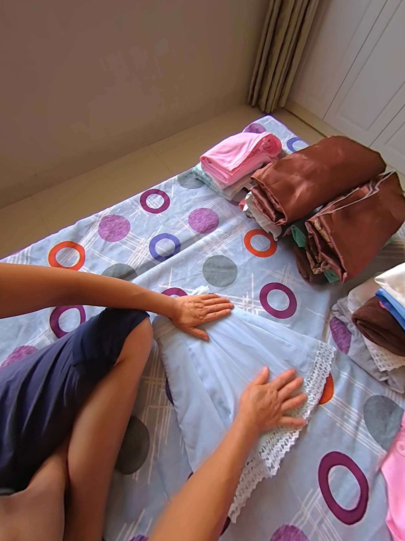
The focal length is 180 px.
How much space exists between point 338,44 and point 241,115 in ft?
2.022

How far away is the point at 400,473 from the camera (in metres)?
0.346

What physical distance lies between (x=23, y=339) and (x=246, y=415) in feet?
1.718

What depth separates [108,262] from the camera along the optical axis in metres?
0.517

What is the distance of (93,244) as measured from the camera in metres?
0.535

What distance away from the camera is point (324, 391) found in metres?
0.400

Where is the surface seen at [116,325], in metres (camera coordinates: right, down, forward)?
(-0.152, 0.098, 0.326)

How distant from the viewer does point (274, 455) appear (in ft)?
1.096

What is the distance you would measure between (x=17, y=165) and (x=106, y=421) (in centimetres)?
151.5

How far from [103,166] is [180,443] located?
1.495m

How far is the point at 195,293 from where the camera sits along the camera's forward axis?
18.54 inches

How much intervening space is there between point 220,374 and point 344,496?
29.9cm

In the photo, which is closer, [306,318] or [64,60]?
[306,318]

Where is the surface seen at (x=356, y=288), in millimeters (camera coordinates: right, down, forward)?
(355, 42, 423)

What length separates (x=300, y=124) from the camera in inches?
52.16

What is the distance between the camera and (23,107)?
0.819 metres

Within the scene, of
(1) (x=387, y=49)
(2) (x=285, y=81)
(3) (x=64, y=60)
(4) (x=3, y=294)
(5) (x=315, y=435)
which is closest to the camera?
(4) (x=3, y=294)

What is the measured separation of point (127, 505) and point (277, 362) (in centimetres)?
38.6

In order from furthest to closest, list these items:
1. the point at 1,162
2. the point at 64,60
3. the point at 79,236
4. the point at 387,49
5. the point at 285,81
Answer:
1. the point at 285,81
2. the point at 1,162
3. the point at 387,49
4. the point at 64,60
5. the point at 79,236

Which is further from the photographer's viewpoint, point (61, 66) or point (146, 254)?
point (61, 66)

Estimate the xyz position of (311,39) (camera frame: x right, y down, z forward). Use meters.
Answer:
(0.627, -1.320, 1.052)

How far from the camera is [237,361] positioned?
0.418 m
